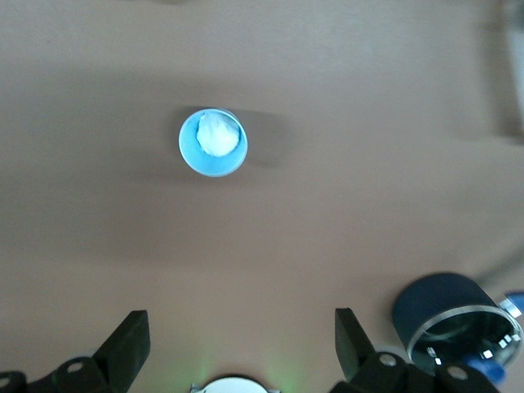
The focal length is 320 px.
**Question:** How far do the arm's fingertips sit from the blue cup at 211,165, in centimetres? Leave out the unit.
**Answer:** 26.1

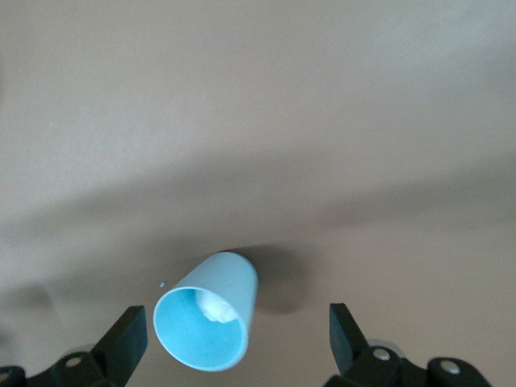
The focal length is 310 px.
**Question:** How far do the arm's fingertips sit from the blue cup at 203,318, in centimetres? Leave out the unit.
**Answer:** 12.9

